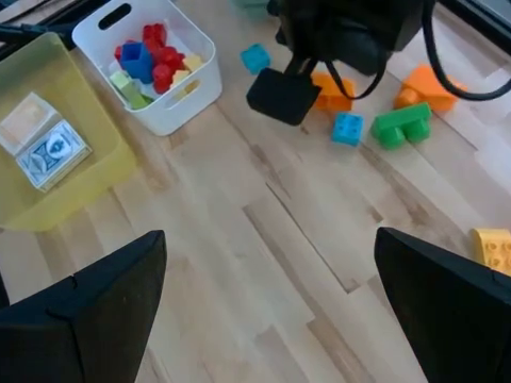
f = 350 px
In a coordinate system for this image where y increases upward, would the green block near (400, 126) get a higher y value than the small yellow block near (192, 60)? No
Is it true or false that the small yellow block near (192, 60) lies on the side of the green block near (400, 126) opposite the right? True
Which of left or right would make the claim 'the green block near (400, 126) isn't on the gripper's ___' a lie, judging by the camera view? Right
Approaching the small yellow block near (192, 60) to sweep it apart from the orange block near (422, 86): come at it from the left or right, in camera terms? Right
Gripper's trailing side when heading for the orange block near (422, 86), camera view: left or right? Left
